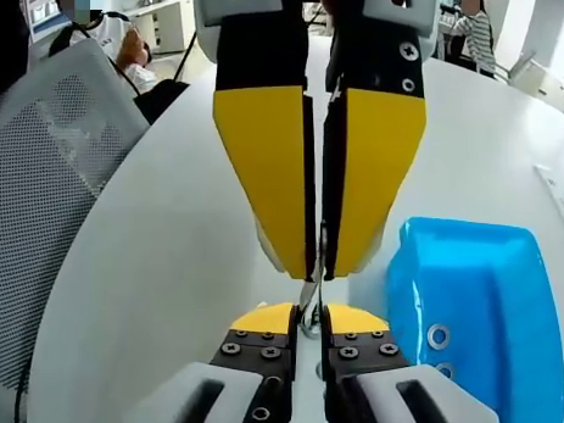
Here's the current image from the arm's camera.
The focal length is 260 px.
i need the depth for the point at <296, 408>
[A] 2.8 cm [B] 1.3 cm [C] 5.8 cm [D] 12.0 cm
D
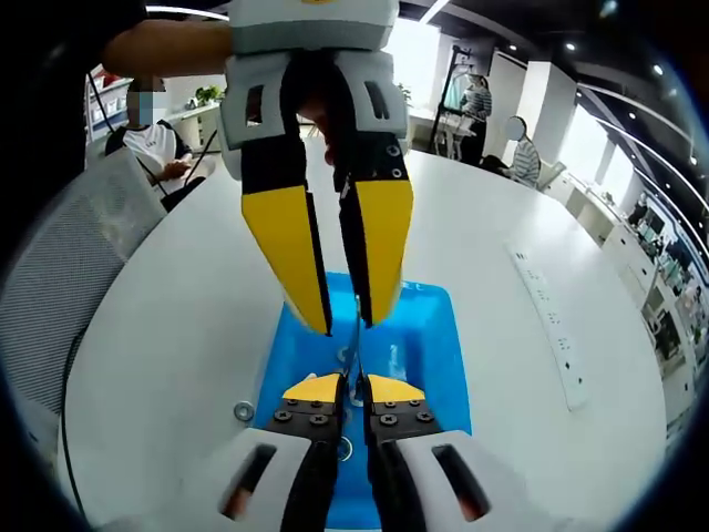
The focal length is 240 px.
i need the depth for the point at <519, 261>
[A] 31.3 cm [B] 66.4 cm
A
